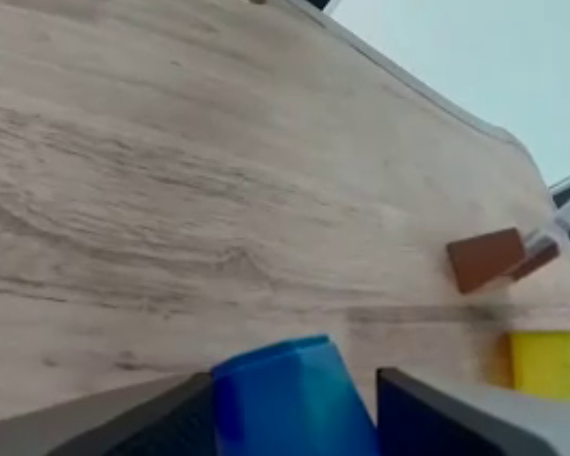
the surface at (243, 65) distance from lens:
21 cm
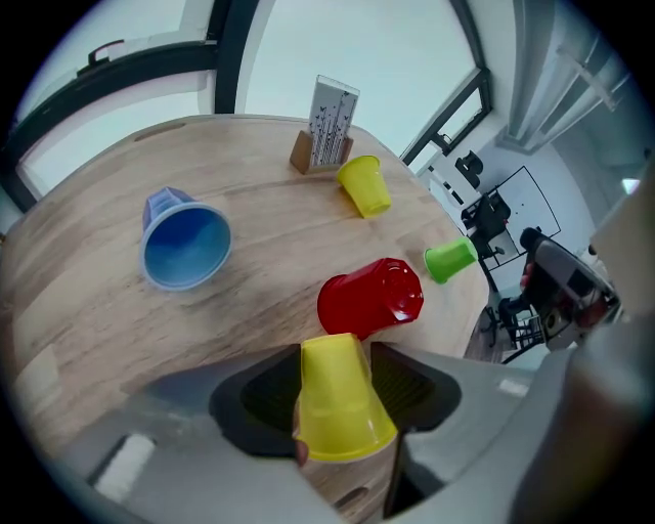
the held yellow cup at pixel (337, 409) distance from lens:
7 cm
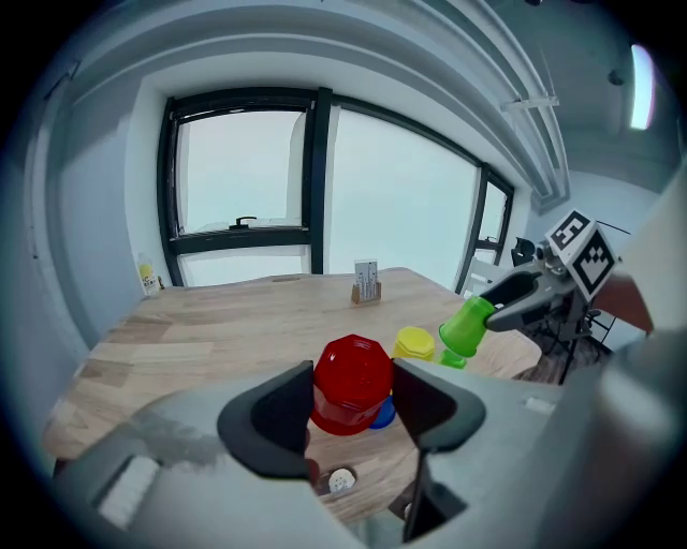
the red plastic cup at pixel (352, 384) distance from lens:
8 cm
